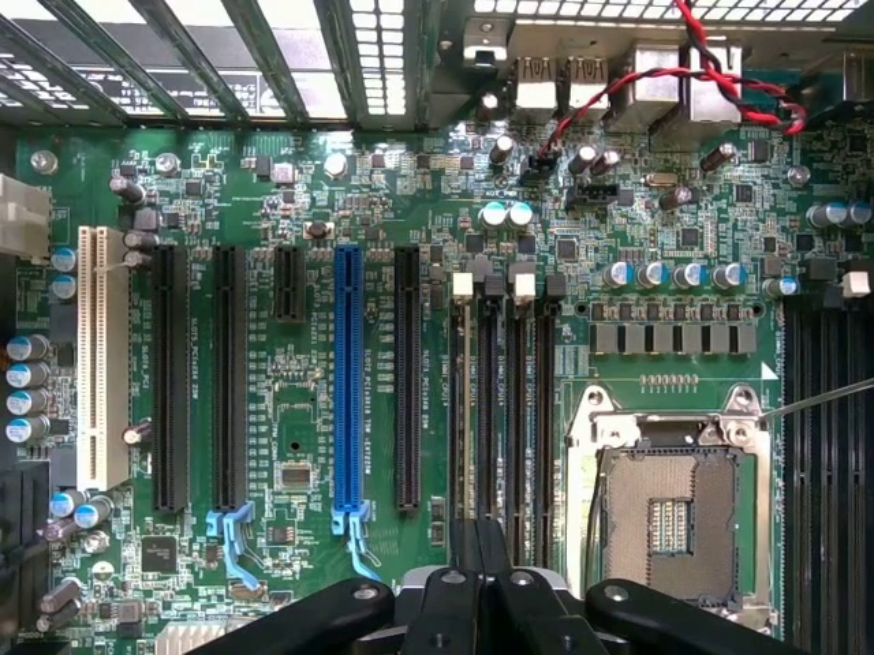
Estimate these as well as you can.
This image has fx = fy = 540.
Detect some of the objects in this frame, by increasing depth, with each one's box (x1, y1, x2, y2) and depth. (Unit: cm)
white expansion slot: [76, 227, 130, 491]; 17.3 cm
black expansion slot: [212, 246, 247, 512]; 18.2 cm
black expansion slot: [152, 244, 191, 513]; 18.3 cm
green computer motherboard: [18, 124, 870, 655]; 18.3 cm
black expansion slot: [273, 246, 306, 323]; 18.3 cm
blue expansion slot: [333, 246, 363, 514]; 18.3 cm
black expansion slot: [395, 246, 422, 512]; 18.5 cm
black memory slot: [477, 299, 500, 519]; 18.9 cm
black memory slot: [504, 299, 530, 566]; 19.1 cm
black memory slot: [534, 303, 560, 568]; 19.1 cm
black memory slot: [448, 304, 466, 519]; 19.2 cm
black memory slot: [784, 297, 874, 655]; 19.8 cm

